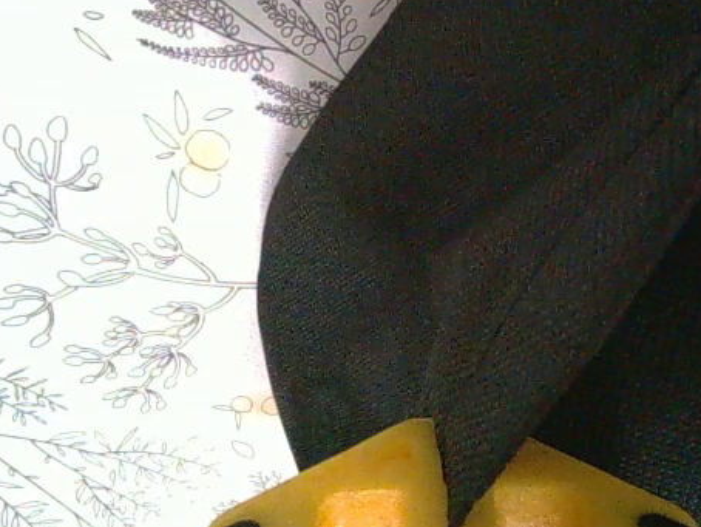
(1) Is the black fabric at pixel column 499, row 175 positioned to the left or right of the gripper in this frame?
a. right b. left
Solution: a.
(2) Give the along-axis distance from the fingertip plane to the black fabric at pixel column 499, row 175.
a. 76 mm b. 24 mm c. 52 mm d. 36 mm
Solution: c.
